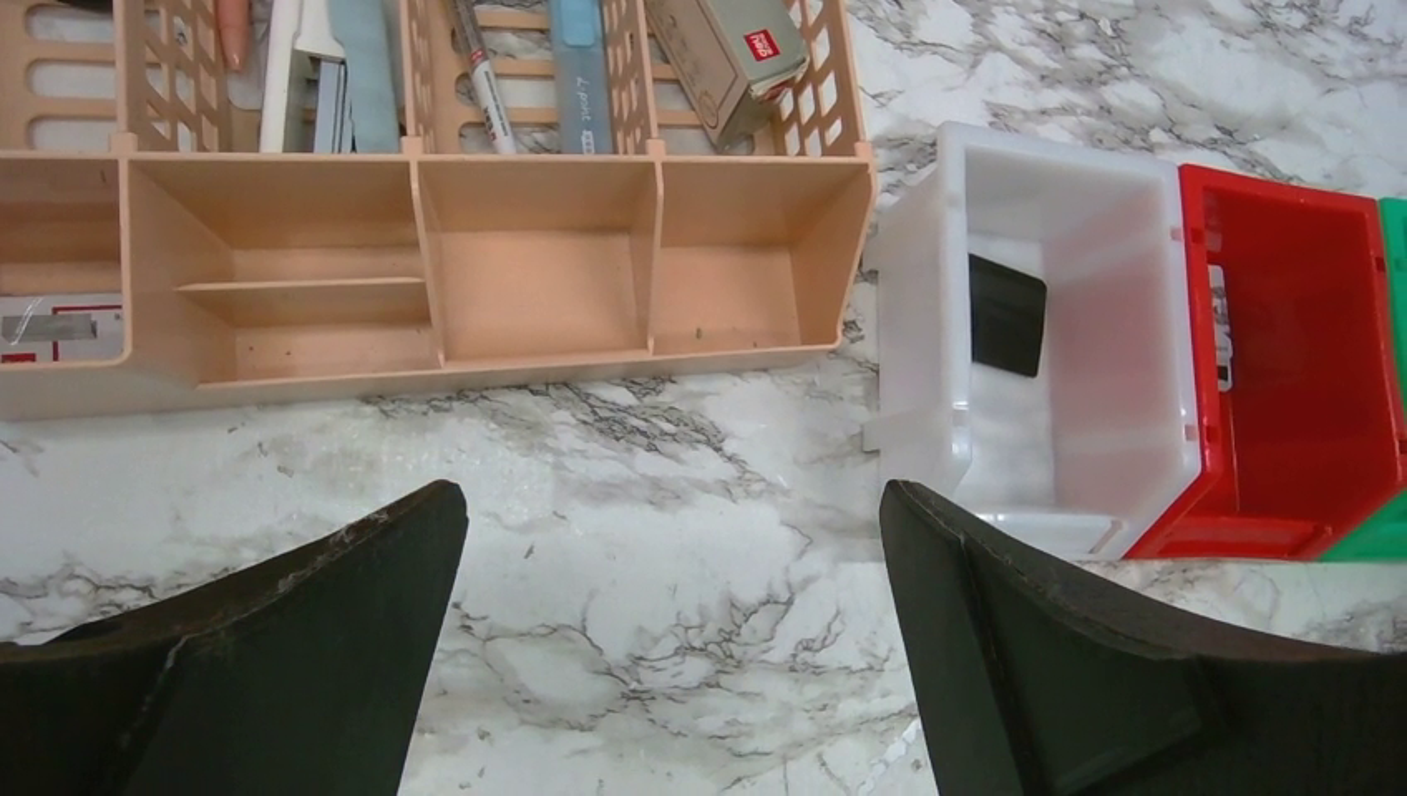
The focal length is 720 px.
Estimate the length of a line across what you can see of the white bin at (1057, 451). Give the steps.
Physical size ≈ 13.1 cm
Opposite edges: (880, 340), (1190, 340)
Apparent size = 1190 − 880 = 310 px
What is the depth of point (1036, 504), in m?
0.367
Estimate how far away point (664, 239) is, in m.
0.326
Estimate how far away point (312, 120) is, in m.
0.287
